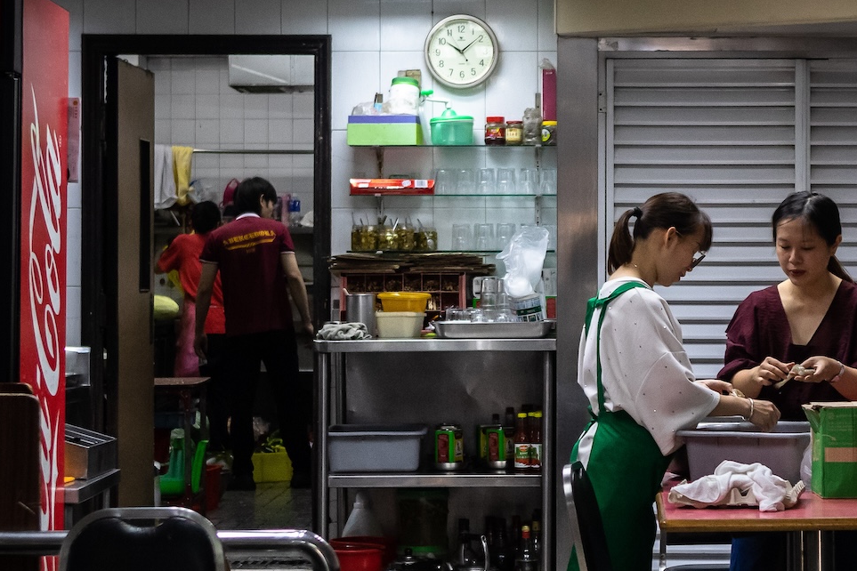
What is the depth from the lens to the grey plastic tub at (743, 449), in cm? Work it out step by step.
Edges: (676, 436), (810, 441)
True size across the line of sight ≈ 36.8 cm
Apparent size = √((810 − 676)² + (441 − 436)²) = 134 px
Focal length ≈ 1670 px
Distance from the camera = focal length × true size / apparent size = 1670 × 36.8 / 134 = 458.6 cm
